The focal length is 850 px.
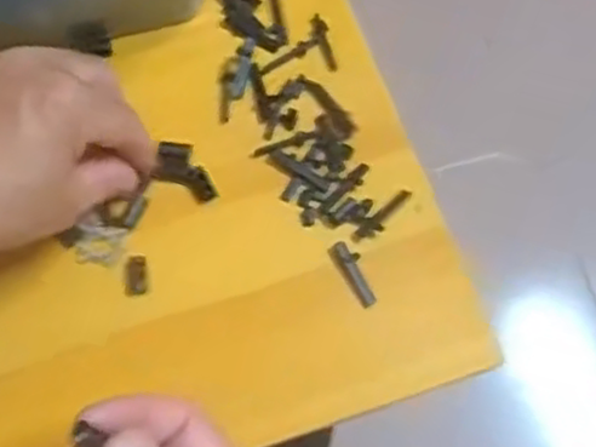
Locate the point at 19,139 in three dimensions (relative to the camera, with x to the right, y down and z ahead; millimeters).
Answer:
(-114, -34, 345)

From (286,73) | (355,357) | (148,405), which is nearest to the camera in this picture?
(148,405)

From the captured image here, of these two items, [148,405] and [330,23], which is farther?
[330,23]

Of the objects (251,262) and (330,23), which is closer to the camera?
(251,262)

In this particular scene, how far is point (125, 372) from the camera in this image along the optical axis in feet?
1.342

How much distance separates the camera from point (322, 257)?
1.409 ft

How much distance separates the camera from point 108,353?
0.410 m

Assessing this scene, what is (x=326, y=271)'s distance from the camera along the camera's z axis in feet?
1.400

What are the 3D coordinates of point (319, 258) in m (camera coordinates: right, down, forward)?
(0.010, 0.018, 0.429)

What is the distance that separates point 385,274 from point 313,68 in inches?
4.76

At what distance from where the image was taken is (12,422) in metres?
0.395

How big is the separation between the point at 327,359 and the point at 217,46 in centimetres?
18.1

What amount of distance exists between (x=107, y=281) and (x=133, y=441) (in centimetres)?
14.1

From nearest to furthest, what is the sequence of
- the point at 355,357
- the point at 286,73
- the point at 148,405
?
1. the point at 148,405
2. the point at 355,357
3. the point at 286,73

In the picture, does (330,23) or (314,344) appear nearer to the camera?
(314,344)

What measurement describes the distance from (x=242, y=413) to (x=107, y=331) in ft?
0.256

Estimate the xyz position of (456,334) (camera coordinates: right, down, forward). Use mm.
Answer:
(77, 55, 421)

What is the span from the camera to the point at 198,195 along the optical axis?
43.9 cm

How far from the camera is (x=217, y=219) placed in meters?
0.435

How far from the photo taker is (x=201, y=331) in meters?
0.418

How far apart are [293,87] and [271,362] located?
0.149 meters

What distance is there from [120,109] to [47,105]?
1.68 inches

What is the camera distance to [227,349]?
0.416m
